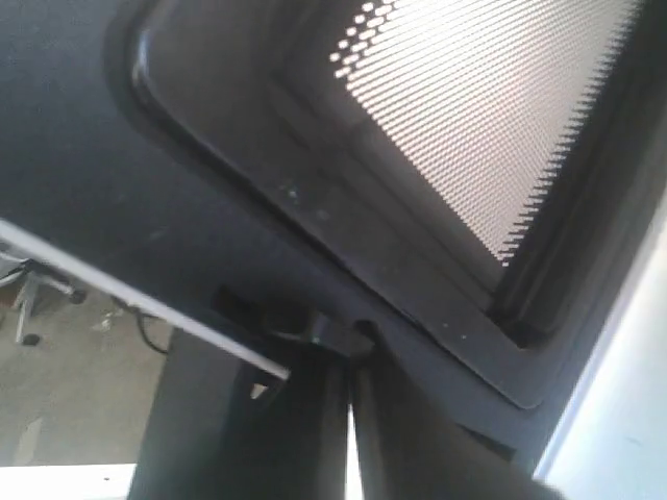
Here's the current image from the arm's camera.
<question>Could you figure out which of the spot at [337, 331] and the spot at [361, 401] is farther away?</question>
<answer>The spot at [337, 331].</answer>
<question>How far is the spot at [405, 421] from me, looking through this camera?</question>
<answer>About 77 mm.</answer>
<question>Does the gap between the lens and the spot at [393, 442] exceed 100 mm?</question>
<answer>No.</answer>
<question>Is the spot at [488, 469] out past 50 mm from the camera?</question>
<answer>Yes.</answer>
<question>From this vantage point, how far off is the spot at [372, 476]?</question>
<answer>About 64 mm.</answer>
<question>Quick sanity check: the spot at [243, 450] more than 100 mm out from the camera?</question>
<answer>No.</answer>
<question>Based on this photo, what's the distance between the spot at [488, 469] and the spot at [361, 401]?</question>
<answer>About 26 mm.</answer>
